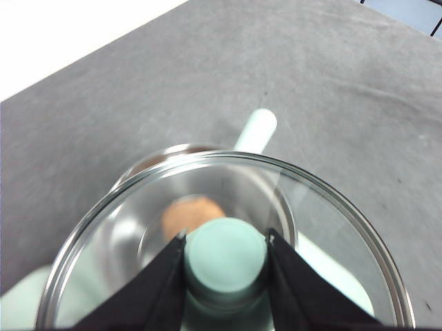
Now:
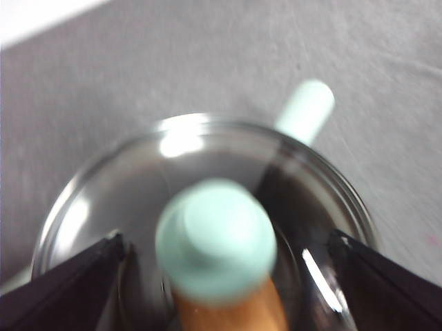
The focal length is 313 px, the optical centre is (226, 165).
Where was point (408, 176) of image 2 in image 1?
[349, 175]
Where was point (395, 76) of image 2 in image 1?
[342, 97]
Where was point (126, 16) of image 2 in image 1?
[127, 57]
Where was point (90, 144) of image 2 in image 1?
[106, 161]
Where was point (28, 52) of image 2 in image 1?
[50, 90]
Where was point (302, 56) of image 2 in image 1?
[268, 84]
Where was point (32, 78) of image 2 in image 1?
[55, 112]
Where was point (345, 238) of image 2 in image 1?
on the gripper
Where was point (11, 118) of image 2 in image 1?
[42, 144]
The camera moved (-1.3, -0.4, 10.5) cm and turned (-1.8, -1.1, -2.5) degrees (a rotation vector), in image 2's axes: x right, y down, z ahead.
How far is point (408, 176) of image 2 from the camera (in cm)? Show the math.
Match in image 1: (349, 175)
Lens distortion: small
With the camera's turn undone = (349, 175) rotated by (1.8, 1.1, 2.5) degrees = (356, 171)
Shift in x = 356 - 408 = -52 px
Pixels from centre = 356 - 226 = 130 px
Depth = (focal length * move right - pixels from centre * move ahead) / shift = (313 * (-1.3) - 130 * 10.5) / (-52) = (-406.9 - 1365) / (-52) = -1771.9 / (-52) = 34.1 cm
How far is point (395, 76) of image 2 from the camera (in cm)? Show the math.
Match in image 1: (342, 97)
Lens distortion: small
With the camera's turn undone = (342, 97) rotated by (1.8, 1.1, 2.5) degrees = (353, 91)
Shift in x = 353 - 395 = -42 px
Pixels from centre = 353 - 226 = 127 px
Depth = (focal length * move right - pixels from centre * move ahead) / shift = (313 * (-1.3) - 127 * 10.5) / (-42) = (-406.9 - 1333.5) / (-42) = -1740.4 / (-42) = 41.4 cm
